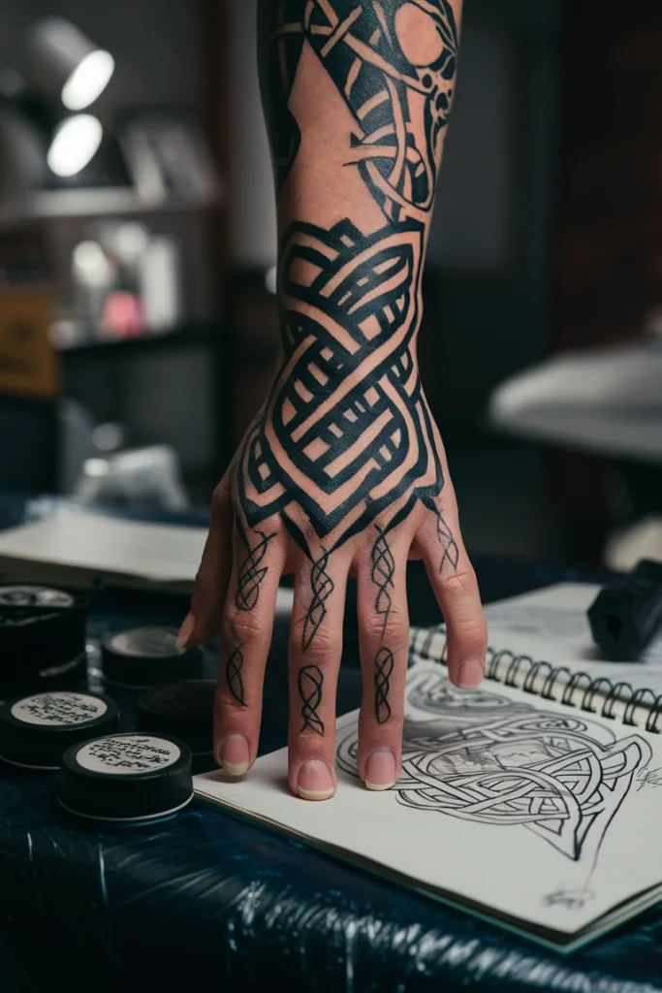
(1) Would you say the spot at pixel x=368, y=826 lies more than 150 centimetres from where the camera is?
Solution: No.
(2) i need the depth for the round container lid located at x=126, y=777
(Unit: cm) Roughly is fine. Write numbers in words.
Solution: Eighty-three centimetres.
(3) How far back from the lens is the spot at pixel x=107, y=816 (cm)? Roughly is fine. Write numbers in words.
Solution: Eighty-four centimetres.
